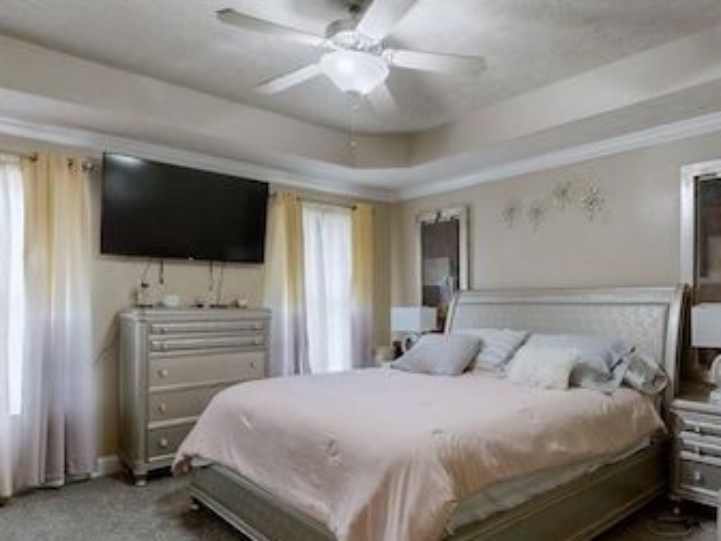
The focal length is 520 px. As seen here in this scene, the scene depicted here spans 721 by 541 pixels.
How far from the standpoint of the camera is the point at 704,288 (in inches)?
129

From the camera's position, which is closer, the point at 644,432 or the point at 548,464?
the point at 548,464

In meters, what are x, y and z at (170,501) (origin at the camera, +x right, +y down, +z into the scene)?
(-1.24, 1.56, 3.59)

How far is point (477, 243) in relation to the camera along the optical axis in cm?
498

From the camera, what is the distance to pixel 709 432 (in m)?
2.80

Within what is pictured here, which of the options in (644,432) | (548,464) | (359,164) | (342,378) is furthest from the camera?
(359,164)

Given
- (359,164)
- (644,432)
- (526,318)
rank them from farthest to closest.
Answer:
(359,164), (526,318), (644,432)

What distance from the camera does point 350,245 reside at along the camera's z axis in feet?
18.3

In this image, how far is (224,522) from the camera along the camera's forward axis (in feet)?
10.4

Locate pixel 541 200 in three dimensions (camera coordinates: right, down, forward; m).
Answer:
(1.62, -0.60, 4.41)

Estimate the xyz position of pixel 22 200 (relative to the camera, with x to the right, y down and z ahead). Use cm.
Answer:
(-232, -47, 405)

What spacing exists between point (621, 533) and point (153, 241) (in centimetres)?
399

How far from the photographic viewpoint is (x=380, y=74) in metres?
2.73

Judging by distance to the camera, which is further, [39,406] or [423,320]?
[423,320]

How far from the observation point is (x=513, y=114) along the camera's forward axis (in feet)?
13.1

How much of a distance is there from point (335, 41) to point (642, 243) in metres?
2.61

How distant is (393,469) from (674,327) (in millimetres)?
2367

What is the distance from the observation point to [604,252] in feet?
12.9

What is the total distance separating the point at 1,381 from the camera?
12.7 feet

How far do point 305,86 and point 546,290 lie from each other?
2463mm

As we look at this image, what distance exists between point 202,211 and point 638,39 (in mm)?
3545

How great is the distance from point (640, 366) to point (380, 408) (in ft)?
5.88
